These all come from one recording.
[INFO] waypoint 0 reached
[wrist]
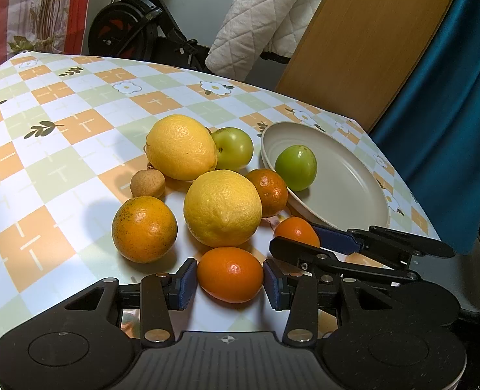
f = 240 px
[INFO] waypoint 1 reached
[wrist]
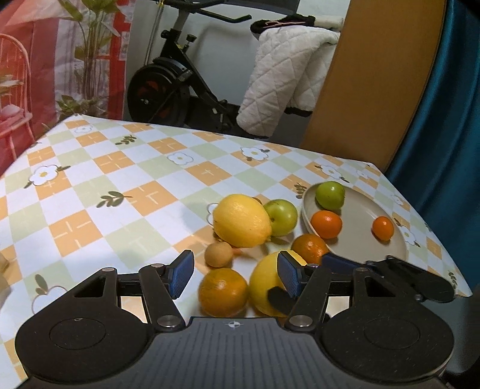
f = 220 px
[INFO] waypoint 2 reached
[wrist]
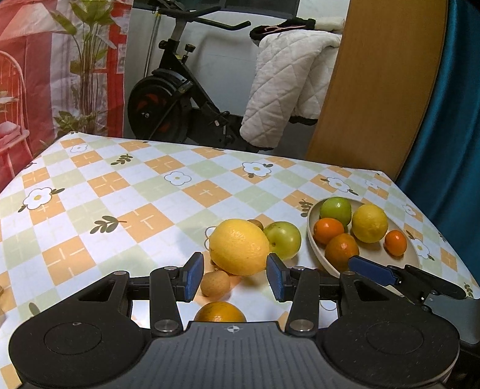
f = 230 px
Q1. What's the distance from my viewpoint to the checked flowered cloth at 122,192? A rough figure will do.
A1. 31 cm

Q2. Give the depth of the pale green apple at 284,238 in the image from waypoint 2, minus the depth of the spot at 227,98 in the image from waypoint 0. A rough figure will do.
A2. -14 cm

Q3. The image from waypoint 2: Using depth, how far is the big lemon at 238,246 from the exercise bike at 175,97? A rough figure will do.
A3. 107 cm

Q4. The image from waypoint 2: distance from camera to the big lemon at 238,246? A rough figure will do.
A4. 21 cm

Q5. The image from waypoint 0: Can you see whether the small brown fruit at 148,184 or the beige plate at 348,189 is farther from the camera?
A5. The beige plate

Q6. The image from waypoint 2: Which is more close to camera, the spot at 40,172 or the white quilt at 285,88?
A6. The spot at 40,172

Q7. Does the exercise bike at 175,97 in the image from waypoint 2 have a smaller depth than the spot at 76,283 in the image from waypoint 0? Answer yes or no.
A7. No

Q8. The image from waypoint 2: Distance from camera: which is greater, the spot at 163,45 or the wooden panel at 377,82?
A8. The spot at 163,45

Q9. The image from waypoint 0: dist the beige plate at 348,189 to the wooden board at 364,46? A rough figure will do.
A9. 48 cm

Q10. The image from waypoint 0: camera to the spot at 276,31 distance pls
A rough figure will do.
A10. 69 cm

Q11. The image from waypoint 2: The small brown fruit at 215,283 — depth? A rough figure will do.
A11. 20 cm

